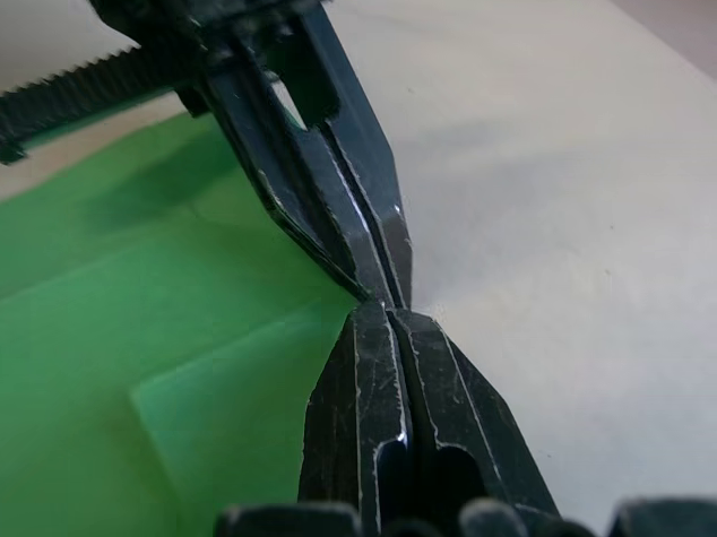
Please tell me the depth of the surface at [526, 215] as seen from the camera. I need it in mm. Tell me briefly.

About 141 millimeters.

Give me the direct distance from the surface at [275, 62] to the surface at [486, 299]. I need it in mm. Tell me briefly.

My estimate is 83 millimeters.

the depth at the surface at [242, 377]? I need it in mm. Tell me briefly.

101 millimeters.

